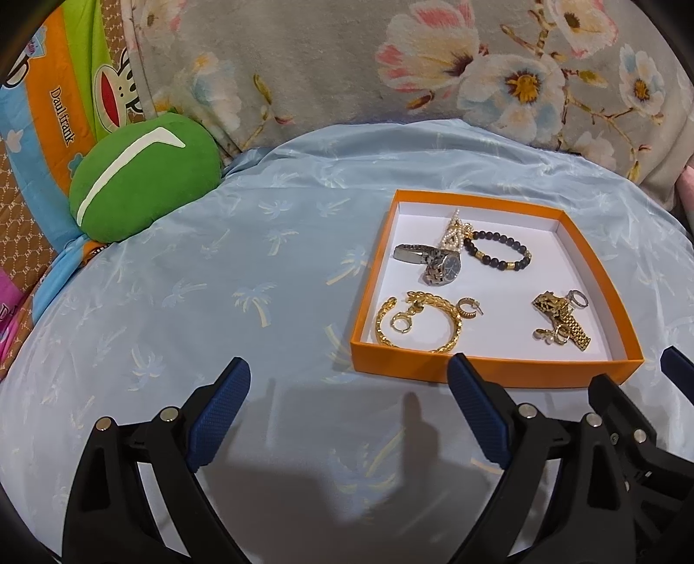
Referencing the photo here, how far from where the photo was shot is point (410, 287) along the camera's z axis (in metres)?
0.21

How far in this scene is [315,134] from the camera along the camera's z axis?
423 mm

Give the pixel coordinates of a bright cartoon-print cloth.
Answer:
(57, 108)

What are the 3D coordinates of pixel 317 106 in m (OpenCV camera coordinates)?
(-0.054, -0.326, 0.415)

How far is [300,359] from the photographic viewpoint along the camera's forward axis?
0.17 metres

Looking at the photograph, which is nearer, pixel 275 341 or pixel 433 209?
pixel 275 341

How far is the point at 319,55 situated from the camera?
0.33 m

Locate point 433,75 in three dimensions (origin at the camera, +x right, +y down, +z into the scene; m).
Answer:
(0.146, -0.347, 0.330)

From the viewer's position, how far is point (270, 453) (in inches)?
4.69

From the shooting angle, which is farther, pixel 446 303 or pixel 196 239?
pixel 196 239

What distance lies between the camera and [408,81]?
1.152 ft

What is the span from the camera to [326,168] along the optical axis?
39.7 centimetres

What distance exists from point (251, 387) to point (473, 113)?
1.696ft

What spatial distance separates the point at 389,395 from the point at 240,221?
29.3 centimetres

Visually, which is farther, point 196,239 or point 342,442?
point 196,239

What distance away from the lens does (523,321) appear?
0.17m

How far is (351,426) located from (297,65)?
1.697ft

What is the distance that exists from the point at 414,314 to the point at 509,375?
0.266 ft

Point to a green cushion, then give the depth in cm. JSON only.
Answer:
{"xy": [143, 178], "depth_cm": 36.0}
